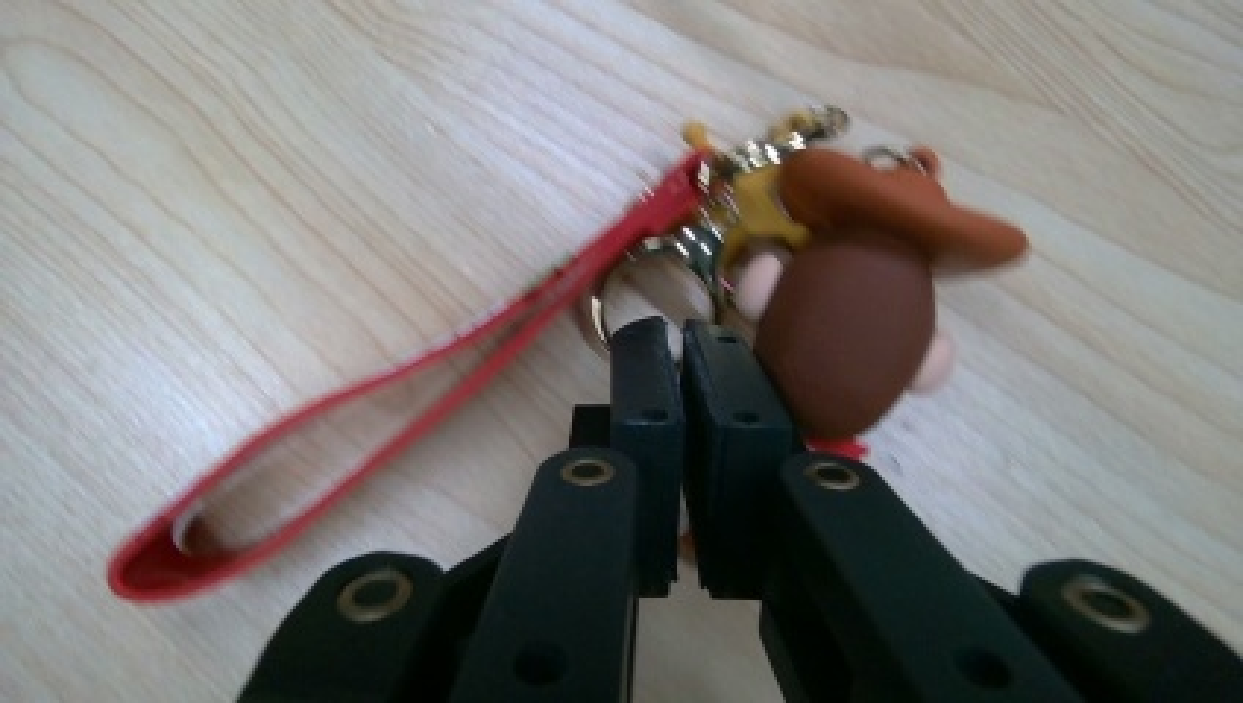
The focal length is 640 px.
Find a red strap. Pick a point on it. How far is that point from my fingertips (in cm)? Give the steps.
Where the fingertips would meet: at (670, 388), depth ~ 11.2 cm
Red strap: at (156, 572), depth ~ 10.1 cm
Ahead = object depth - fingertip depth = 10.1 - 11.2 = -1.1 cm
Right of the fingertips ~ -8.3 cm
Down from the fingertips ~ 2.9 cm
Total distance = sqrt(ahead**2 + right**2 + down**2) = sqrt((-1.1)**2 + (-8.3)**2 + 2.9**2) = 8.9 cm
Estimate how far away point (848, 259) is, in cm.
9.5
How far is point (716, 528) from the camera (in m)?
0.075
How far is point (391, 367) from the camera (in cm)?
11.2
